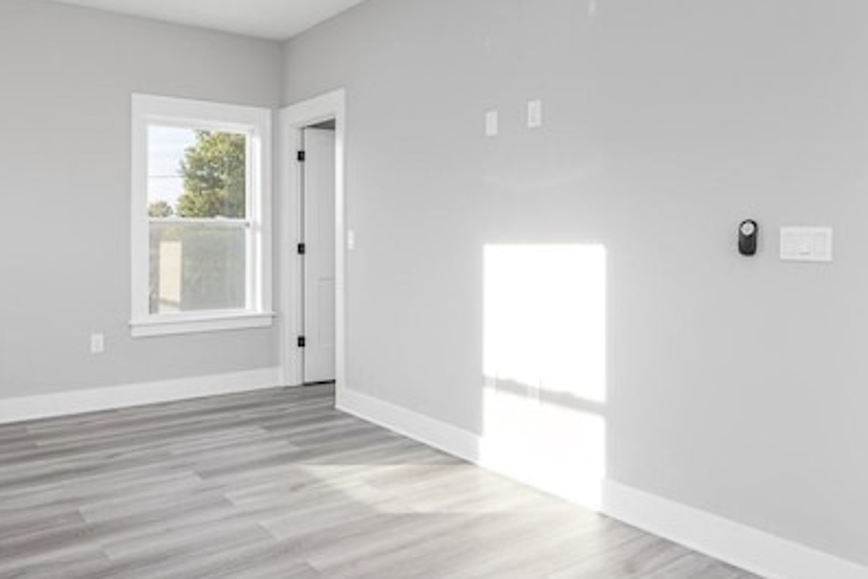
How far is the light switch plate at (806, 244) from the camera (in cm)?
245.3
